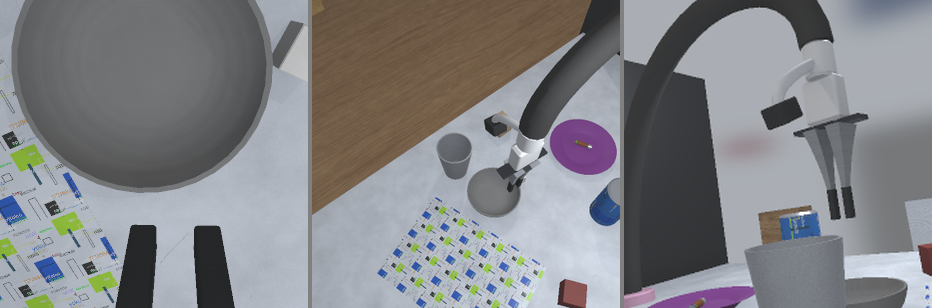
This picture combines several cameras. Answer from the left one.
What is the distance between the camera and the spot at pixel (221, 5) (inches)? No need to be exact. around 7 inches
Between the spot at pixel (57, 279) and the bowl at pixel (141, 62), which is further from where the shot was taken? the spot at pixel (57, 279)
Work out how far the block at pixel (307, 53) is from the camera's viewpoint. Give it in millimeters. around 187 millimeters
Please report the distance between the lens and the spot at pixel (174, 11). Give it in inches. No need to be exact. around 8 inches
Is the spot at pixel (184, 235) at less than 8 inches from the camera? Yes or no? no
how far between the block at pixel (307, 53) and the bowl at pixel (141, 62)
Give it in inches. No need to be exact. around 3 inches
